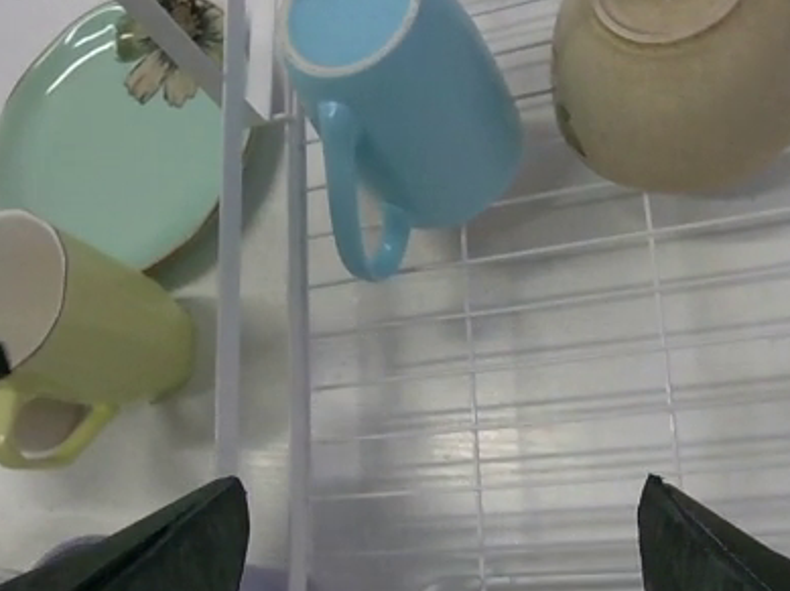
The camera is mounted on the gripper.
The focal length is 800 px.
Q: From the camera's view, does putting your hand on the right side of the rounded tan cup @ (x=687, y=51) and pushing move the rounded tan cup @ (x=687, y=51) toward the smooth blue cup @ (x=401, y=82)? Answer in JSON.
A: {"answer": "yes"}
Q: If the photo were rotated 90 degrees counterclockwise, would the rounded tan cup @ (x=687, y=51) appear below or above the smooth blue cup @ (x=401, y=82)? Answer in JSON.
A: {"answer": "above"}
